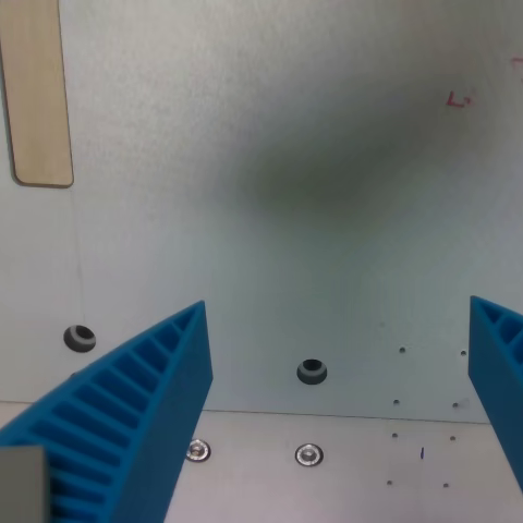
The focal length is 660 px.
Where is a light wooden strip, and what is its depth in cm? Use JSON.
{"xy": [33, 93], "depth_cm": 25.8}
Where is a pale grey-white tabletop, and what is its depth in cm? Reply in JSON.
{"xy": [339, 250], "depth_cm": 28.9}
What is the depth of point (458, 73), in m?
0.26
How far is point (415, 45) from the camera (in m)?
0.25
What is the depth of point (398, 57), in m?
0.25
